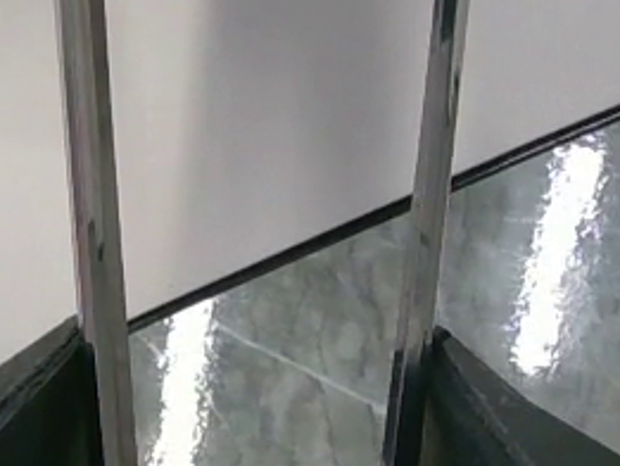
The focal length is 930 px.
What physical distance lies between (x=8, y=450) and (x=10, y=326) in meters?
0.12

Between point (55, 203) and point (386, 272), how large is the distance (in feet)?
0.26

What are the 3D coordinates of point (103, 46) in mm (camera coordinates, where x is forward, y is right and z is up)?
(195, -44, 39)

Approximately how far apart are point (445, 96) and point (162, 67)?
0.06 m

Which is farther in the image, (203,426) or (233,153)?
(203,426)

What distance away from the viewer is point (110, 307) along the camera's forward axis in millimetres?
209

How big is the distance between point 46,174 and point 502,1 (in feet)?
0.34

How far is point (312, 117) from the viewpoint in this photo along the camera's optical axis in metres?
0.20

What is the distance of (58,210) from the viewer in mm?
204

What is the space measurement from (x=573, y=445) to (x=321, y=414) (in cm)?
14.5

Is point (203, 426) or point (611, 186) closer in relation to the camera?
point (611, 186)

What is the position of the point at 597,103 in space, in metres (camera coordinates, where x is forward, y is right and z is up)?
(0.187, 0.057, 0.026)

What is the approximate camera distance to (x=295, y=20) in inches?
7.48

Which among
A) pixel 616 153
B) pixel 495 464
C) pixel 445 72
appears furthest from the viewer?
pixel 616 153

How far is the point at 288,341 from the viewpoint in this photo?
0.23m

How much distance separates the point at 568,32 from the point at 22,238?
4.86 inches

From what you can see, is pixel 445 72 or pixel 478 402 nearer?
pixel 478 402

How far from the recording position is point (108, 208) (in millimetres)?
203

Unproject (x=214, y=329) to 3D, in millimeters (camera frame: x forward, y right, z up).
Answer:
(230, -24, -24)

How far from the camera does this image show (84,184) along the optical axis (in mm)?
203

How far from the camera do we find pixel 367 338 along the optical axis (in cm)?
22.9

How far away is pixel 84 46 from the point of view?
19.5cm

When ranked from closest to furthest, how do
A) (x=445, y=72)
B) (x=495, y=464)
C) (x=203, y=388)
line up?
1. (x=495, y=464)
2. (x=445, y=72)
3. (x=203, y=388)
